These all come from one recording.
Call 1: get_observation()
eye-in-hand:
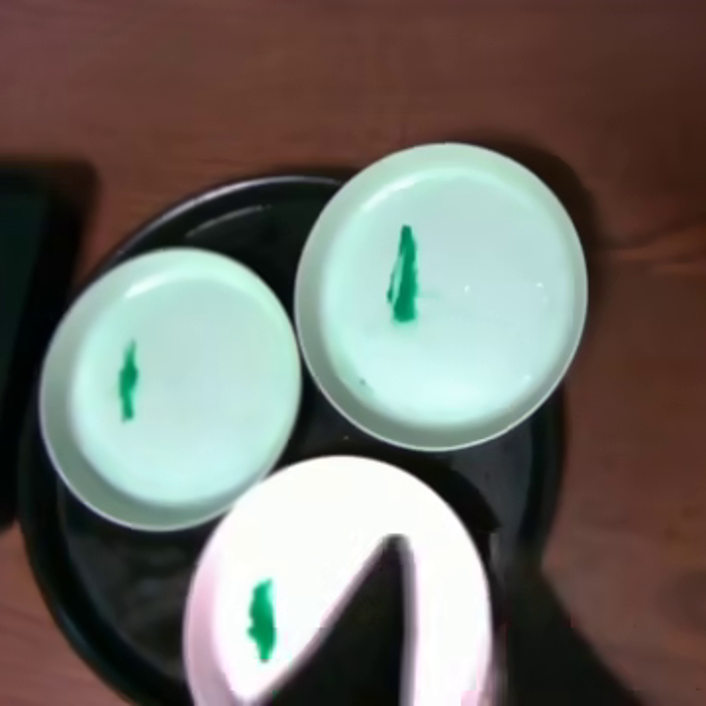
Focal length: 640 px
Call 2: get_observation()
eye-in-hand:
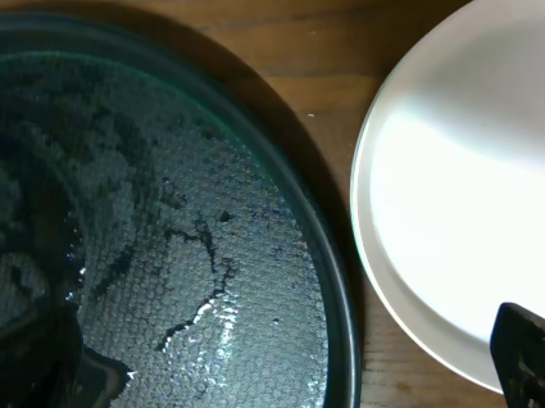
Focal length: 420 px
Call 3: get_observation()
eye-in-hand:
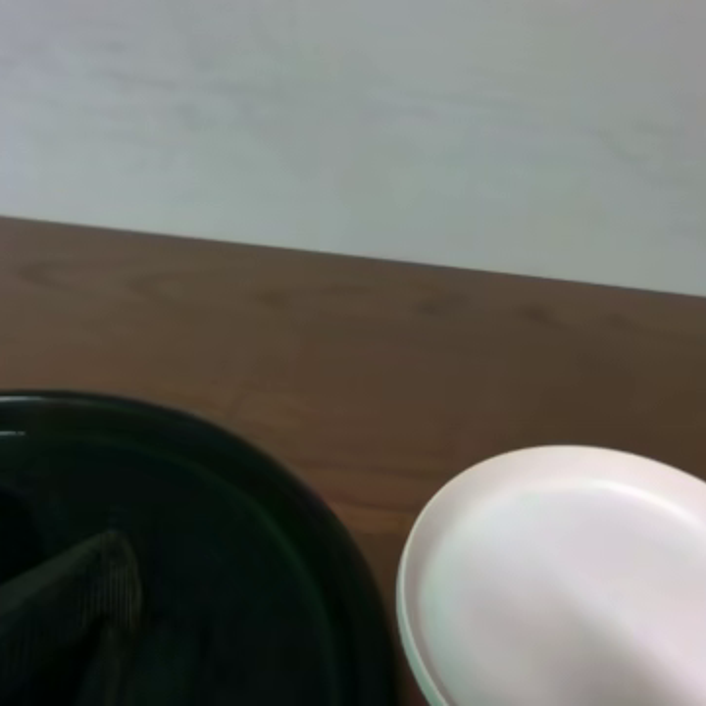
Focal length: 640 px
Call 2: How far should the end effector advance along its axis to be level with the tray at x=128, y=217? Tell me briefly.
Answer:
132mm from the fingertips.
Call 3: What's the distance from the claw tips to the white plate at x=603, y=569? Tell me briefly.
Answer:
240mm in a straight line.
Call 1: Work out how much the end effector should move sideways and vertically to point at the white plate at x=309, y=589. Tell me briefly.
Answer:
Move the gripper 82mm to the left and 227mm down.
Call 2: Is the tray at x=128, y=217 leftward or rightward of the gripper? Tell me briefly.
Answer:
Hmm, left.
